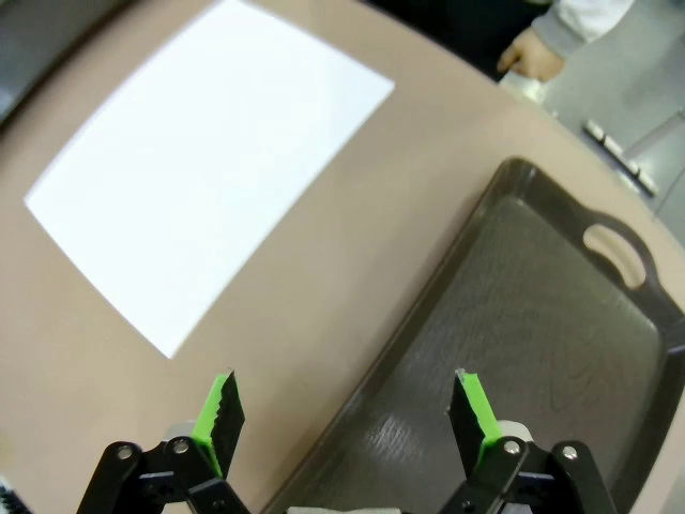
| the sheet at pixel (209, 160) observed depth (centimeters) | 28.8 |
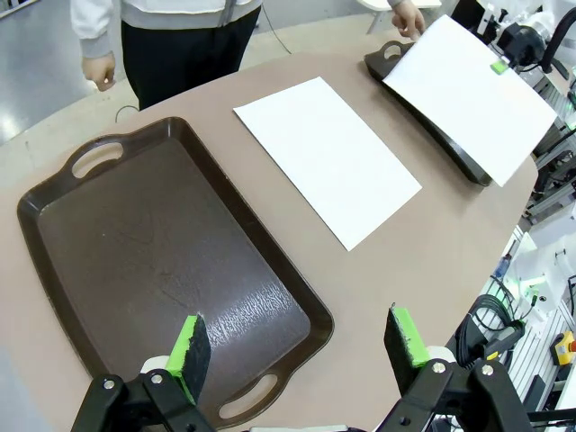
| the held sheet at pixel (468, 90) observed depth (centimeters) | 49.5 |
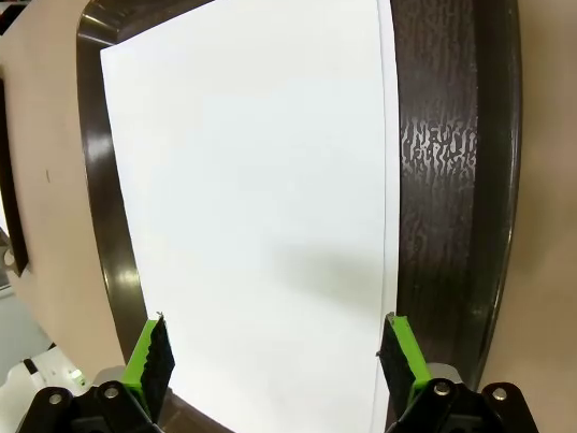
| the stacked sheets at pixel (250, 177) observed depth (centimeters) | 20.1 |
